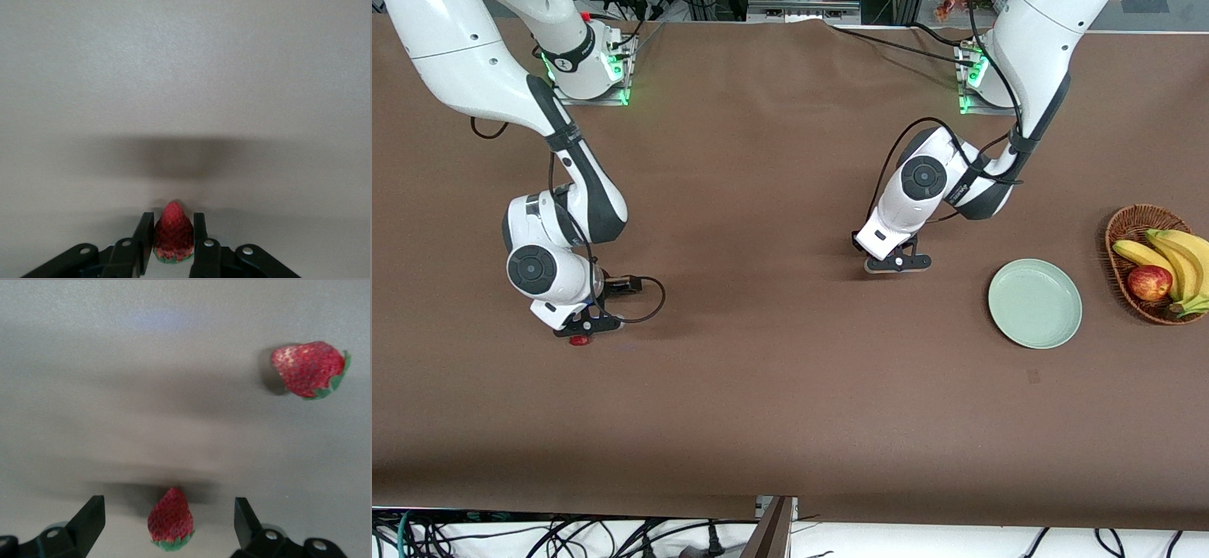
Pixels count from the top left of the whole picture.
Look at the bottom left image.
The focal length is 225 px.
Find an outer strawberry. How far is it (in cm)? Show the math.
Location: (309, 368)
Edge pixels: (308, 343), (317, 399)
Span in pixels = sqrt((317 - 308)**2 + (399 - 343)**2) = 57 px
Physical span ~ 3.0 cm
Depth = focal length * physical span / span in pixels = 225 * 3.0 / 57 = 11.8 cm
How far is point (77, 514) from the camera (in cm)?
12.3
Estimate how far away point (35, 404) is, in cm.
14.1
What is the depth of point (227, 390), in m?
0.139
